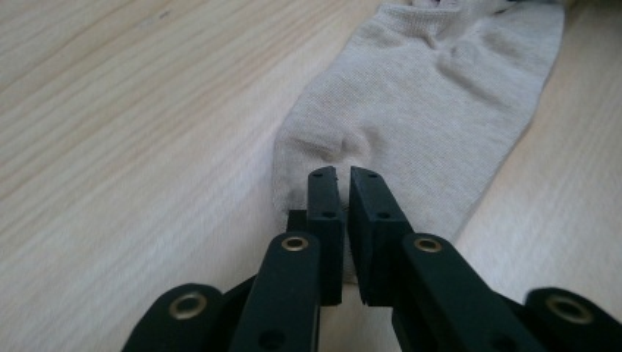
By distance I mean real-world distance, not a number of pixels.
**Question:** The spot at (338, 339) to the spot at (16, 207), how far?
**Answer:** 4.7 inches

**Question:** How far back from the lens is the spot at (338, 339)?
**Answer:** 3.8 inches

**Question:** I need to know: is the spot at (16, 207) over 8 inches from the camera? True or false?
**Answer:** false

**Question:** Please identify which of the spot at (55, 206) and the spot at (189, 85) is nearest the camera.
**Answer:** the spot at (55, 206)

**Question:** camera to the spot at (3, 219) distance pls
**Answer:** 4.3 inches

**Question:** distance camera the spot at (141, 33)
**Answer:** 5.8 inches

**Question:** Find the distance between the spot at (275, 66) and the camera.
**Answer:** 5.6 inches

